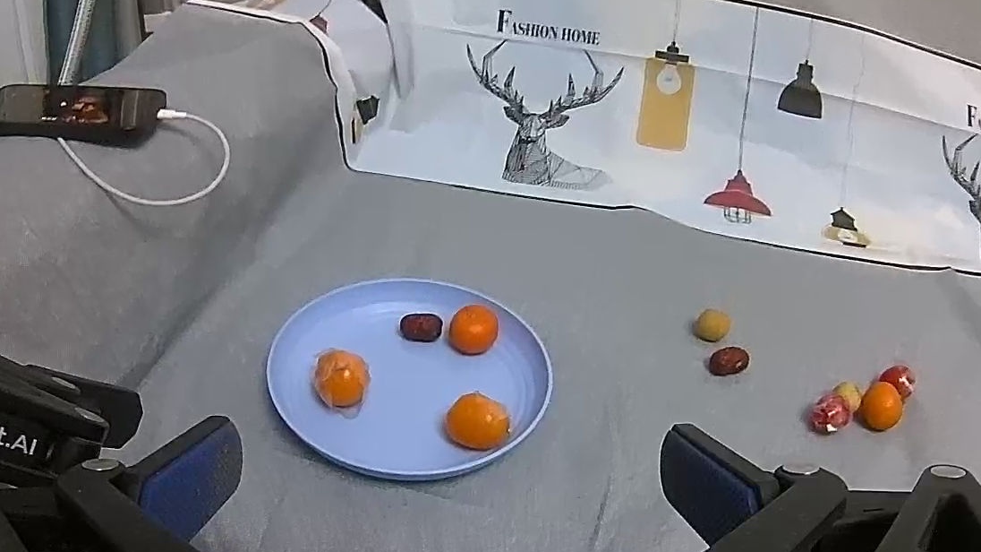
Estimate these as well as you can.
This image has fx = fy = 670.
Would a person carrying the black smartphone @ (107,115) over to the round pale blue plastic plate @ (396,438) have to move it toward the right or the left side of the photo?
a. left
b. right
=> b
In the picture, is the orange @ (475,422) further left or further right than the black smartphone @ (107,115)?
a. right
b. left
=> a
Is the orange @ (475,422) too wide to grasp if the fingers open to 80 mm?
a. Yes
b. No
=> b
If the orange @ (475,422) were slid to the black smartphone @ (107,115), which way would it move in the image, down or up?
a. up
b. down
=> a
